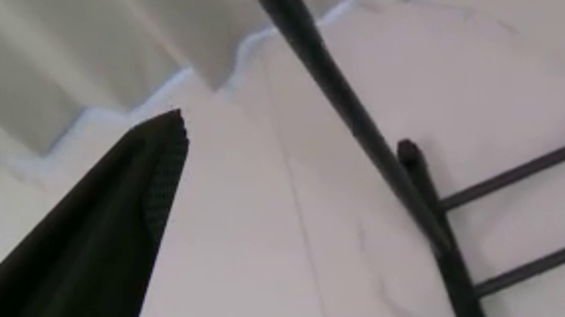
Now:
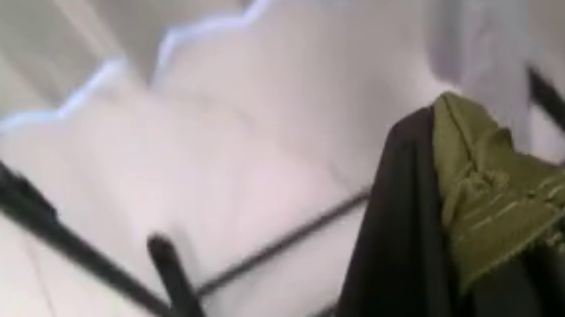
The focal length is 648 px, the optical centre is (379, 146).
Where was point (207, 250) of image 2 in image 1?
[458, 162]
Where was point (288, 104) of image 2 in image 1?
[560, 15]
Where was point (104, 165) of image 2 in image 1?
[359, 73]
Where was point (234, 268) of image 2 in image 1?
[489, 183]
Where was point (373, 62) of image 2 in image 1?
out of view
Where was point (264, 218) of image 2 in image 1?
[526, 135]
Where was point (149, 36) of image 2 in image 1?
out of view
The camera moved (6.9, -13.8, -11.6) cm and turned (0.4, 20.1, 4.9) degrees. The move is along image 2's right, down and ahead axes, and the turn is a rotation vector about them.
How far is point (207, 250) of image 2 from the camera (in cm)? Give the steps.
Match in image 1: (458, 162)
Lens distortion: small
Corrected for the turn = (458, 162) rotated by (-0.4, -20.1, -4.9) degrees = (229, 170)
Shift in y = 170 − 250 = -80 px
Pixels from centre = 170 − 146 = 24 px
Depth = (focal length × move down − pixels from centre × move ahead) ÷ shift = (648 × (-13.8) − 24 × (-11.6)) ÷ (-80) = (-8942.4 − (-278.4)) ÷ (-80) = -8664 ÷ (-80) = 108.3 cm
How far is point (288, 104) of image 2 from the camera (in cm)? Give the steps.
Match in image 1: (560, 15)
Lens distortion: small
Corrected for the turn = (560, 15) rotated by (-0.4, -20.1, -4.9) degrees = (317, 19)
Shift in y = 19 − 104 = -85 px
Pixels from centre = 19 − 146 = -127 px
Depth = (focal length × move down − pixels from centre × move ahead) ÷ shift = (648 × (-13.8) − (-127) × (-11.6)) ÷ (-85) = (-8942.4 − 1473.2) ÷ (-85) = -10415.6 ÷ (-85) = 122.5 cm
